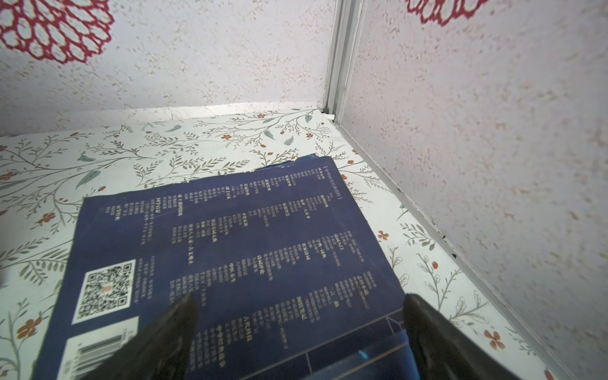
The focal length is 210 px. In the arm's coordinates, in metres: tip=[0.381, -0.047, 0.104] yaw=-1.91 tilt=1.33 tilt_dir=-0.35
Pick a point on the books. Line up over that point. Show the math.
Books: at (263, 230)
Going straight down, the gripper lands at: (299, 336)
Offset right in the picture: about -0.028 m
Offset up in the picture: about 0.060 m
Picture right, in the arm's axes = (cos(yaw), sin(yaw)) = (cos(-1.91), sin(-1.91)) = (-0.333, -0.943)
Picture up, in the arm's axes = (-sin(yaw), cos(yaw)) = (0.943, -0.333)
Move = offset right * picture right + offset up * picture up = -0.028 * (-0.333, -0.943) + 0.060 * (0.943, -0.333) = (0.066, 0.006) m
Target = tip + move = (0.381, -0.047) + (0.066, 0.006) = (0.447, -0.041) m
Distance to move = sqrt(0.066^2 + 0.006^2) = 0.066 m
Lined up before the move (within 0.02 m)? 0.066 >= 0.02, so no
